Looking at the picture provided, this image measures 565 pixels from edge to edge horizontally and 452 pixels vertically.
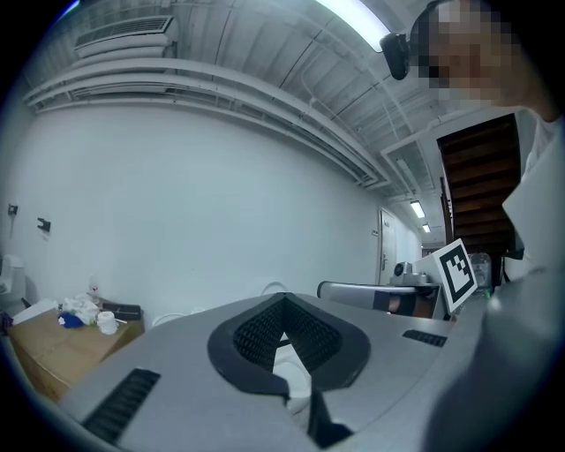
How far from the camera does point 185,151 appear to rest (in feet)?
3.004

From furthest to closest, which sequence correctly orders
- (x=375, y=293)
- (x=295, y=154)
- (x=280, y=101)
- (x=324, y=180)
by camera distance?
(x=324, y=180) > (x=295, y=154) > (x=280, y=101) > (x=375, y=293)

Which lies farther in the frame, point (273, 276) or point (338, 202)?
point (338, 202)

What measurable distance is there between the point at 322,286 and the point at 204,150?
4.452 ft

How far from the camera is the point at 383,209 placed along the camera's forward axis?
2471mm

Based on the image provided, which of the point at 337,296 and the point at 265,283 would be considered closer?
the point at 337,296

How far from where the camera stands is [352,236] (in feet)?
5.898

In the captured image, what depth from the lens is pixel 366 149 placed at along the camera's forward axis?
162.4 cm

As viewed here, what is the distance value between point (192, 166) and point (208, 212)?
16.87 inches

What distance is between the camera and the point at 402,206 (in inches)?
124.39

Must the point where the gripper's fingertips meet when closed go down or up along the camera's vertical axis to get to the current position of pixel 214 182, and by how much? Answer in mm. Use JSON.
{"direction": "up", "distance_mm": 423}

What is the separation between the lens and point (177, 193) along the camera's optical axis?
2.838 feet

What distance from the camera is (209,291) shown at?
892 mm

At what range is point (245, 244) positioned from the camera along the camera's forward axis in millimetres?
1084

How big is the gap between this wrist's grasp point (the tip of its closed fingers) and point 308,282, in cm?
136.0

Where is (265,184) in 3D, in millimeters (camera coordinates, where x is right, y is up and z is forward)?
(-171, 398, 1243)

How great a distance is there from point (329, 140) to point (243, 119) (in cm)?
99.3

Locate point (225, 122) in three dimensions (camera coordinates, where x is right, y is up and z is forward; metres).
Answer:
(-0.597, 1.083, 1.116)

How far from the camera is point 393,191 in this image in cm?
237.3

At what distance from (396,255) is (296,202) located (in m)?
3.023

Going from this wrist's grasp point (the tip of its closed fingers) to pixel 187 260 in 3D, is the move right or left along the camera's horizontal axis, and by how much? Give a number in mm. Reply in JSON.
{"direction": "left", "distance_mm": 717}

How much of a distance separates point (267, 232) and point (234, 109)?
4.228ft

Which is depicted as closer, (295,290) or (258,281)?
(258,281)

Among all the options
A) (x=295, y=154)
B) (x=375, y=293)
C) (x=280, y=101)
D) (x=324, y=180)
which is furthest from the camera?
(x=324, y=180)

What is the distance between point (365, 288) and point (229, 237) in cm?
104.3

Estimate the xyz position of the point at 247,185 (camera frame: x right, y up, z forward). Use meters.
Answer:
(-0.321, 0.367, 1.156)

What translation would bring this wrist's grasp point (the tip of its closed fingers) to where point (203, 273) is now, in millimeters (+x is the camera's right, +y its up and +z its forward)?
(-611, -304, 784)
